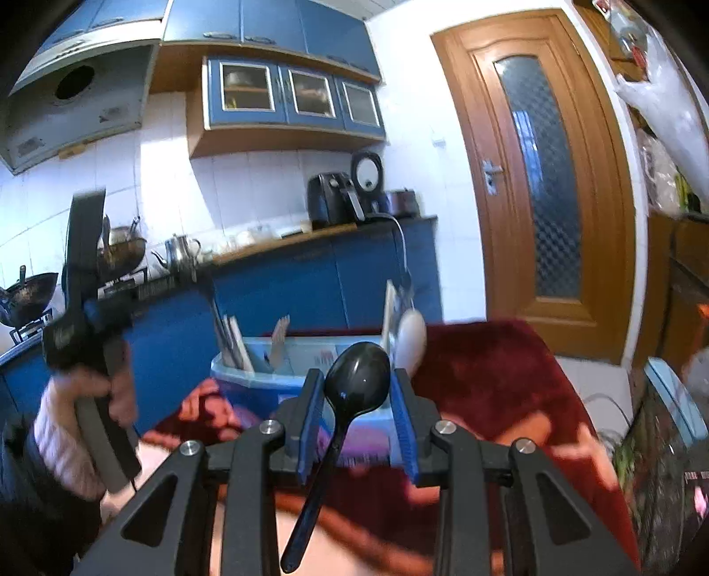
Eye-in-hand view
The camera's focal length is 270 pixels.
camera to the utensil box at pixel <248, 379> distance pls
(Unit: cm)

Close to 21.5 cm.

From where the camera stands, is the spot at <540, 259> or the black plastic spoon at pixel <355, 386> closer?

It looks like the black plastic spoon at pixel <355, 386> is nearer.

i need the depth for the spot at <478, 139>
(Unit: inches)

It's about 43.2 in away.

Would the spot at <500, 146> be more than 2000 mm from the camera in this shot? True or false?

false

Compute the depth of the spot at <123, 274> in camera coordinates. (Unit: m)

The camera is 0.647 m from the spot at <123, 274>.

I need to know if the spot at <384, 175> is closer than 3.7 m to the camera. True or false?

true

